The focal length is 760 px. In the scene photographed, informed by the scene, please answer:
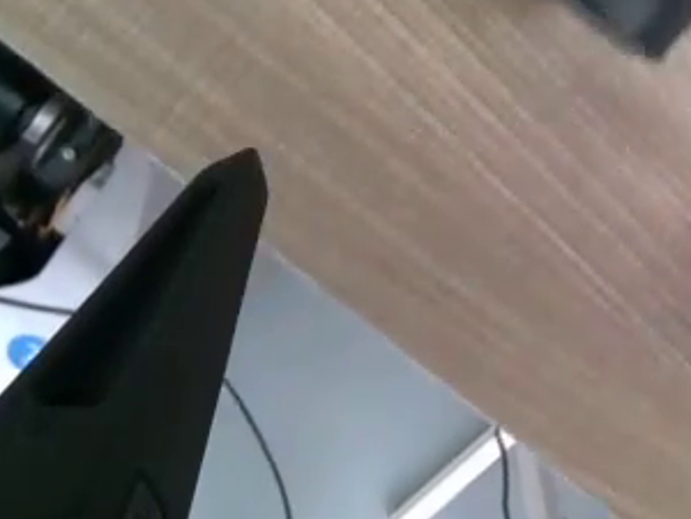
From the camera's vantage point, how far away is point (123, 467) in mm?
80

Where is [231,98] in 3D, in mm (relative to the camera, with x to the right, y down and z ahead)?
(-32, -47, 224)

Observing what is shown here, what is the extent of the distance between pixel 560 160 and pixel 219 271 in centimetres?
14.4

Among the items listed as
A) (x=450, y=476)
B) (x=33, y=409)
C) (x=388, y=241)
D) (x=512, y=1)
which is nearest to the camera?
(x=33, y=409)

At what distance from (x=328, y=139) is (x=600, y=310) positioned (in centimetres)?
10.6

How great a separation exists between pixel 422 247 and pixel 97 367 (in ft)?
0.529

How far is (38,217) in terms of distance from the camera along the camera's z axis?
35.80 inches

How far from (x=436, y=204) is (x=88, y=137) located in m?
0.678

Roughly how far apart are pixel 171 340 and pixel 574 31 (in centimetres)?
15.8

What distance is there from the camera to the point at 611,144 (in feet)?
0.714

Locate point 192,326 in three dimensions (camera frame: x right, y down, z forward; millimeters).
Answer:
(-18, 8, 98)

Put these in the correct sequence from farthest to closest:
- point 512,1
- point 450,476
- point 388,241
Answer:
1. point 450,476
2. point 388,241
3. point 512,1

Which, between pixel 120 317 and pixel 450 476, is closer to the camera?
pixel 120 317

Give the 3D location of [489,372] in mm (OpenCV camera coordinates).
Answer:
(50, 39, 259)

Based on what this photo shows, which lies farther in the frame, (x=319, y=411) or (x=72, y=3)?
(x=319, y=411)

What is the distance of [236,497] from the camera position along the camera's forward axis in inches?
51.62

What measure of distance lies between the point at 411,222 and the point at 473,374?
62 mm

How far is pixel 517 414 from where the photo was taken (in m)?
0.267

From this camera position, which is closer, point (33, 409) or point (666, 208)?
point (33, 409)

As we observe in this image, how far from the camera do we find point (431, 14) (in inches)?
8.13

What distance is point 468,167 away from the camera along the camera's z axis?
22.6cm

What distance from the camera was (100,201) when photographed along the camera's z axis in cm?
86.9

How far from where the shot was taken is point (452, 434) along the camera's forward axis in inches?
48.02
